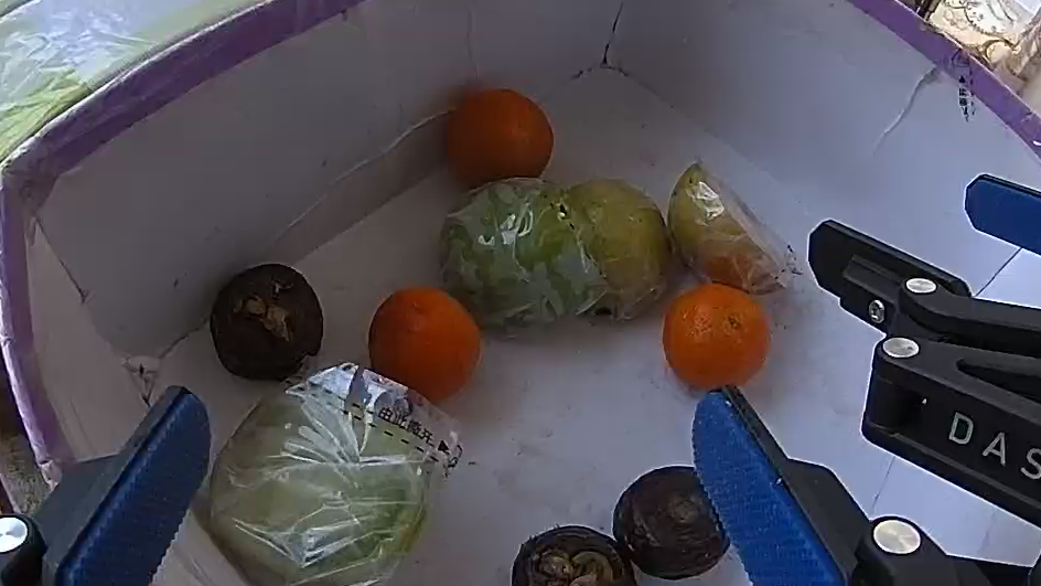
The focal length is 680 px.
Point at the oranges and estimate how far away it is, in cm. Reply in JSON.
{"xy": [424, 343], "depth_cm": 21.0}
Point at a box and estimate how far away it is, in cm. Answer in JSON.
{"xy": [339, 104], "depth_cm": 22.4}
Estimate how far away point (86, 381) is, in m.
0.142
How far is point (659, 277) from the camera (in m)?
0.255
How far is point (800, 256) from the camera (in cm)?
29.1
